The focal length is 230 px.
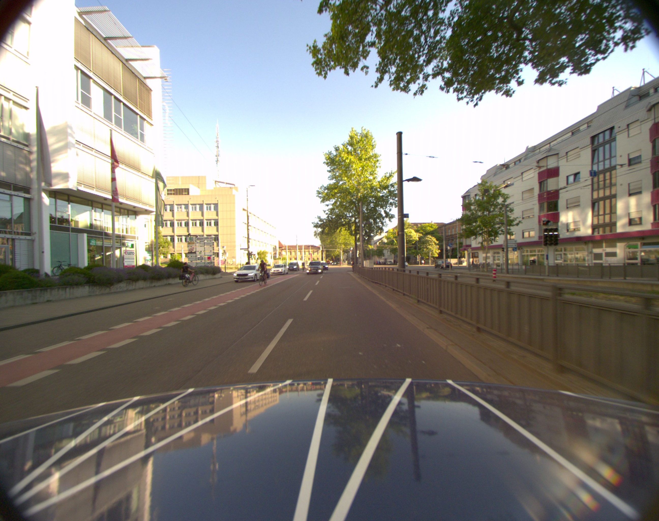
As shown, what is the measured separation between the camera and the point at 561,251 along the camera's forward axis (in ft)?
92.3

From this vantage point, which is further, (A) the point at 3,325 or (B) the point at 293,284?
(B) the point at 293,284

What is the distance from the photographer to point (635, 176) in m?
21.3

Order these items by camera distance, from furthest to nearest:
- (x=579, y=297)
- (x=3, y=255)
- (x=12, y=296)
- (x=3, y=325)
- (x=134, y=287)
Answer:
(x=3, y=255) → (x=134, y=287) → (x=579, y=297) → (x=12, y=296) → (x=3, y=325)

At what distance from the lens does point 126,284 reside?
13.1 m

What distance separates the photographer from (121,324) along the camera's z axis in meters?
6.99

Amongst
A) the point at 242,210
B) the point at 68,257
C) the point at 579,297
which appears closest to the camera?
the point at 579,297

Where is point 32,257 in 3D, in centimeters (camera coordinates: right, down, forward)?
(-2129, -39, 1651)

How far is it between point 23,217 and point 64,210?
3451 millimetres

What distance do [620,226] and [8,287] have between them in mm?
42578

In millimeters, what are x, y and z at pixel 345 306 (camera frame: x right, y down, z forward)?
(565, 1654, 8741)

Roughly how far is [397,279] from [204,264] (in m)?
20.8

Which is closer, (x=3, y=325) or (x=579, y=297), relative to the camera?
(x=3, y=325)

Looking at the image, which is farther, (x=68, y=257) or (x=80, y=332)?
(x=68, y=257)

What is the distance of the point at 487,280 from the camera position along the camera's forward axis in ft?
61.3

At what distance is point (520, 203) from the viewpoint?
112 feet

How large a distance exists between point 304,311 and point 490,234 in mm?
25370

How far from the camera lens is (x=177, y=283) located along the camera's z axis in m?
17.4

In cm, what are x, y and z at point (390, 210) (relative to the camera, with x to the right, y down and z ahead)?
(661, -583, 2578)

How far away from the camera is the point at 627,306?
26.6 feet

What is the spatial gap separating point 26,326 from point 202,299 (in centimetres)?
523

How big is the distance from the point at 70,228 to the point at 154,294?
13.9 metres

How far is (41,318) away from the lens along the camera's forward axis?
7650 mm
